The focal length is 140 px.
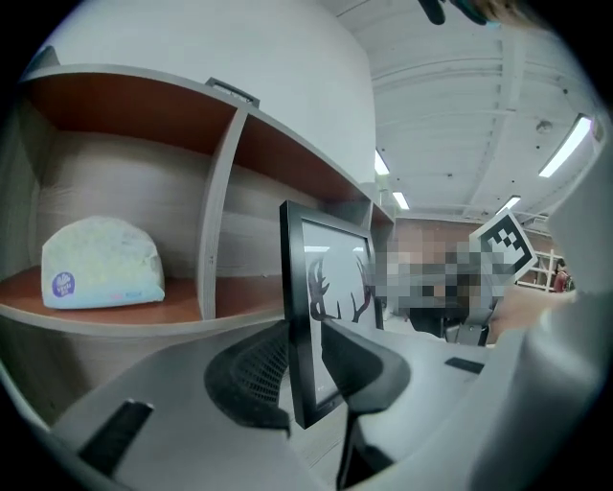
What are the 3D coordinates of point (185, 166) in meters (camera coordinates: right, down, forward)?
(-0.187, -0.126, 0.169)

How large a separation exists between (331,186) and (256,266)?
22.4cm

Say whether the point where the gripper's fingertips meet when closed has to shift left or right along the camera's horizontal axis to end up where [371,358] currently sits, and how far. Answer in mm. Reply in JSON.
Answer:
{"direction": "right", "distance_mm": 22}

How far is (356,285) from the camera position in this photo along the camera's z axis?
0.480 ft

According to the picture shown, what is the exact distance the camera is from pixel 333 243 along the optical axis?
14.2 cm

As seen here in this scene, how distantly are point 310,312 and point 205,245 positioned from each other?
4.13 inches

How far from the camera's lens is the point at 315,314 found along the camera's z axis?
0.379 ft

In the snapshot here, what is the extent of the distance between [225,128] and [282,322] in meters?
0.210

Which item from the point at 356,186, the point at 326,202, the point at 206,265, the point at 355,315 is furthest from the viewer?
the point at 326,202

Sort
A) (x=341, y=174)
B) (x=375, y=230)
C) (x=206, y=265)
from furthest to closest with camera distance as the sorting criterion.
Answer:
(x=375, y=230) → (x=341, y=174) → (x=206, y=265)

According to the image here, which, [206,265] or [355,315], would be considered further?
[355,315]

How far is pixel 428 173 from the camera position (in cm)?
224.2

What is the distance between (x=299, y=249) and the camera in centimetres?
11.8

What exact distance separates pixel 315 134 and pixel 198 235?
1.275ft

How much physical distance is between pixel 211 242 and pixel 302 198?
0.885 ft

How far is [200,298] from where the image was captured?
12.1 cm

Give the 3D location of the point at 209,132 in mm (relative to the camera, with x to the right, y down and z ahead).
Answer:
(-122, -145, 134)

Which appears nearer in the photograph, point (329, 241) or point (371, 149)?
point (329, 241)

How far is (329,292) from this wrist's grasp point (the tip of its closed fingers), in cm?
2.5

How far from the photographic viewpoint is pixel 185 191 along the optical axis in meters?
0.178

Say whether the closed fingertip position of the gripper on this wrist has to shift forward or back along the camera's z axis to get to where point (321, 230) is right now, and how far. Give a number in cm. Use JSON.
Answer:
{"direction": "forward", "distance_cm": 2.6}

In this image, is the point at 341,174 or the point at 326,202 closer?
the point at 341,174

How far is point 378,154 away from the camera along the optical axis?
5.575 feet

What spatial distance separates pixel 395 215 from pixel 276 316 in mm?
554

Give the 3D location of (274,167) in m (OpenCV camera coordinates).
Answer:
(-0.054, -0.139, 0.229)

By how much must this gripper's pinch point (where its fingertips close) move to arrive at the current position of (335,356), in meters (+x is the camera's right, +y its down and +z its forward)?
(0.012, 0.018, -0.029)

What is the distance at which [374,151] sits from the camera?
25.16 inches
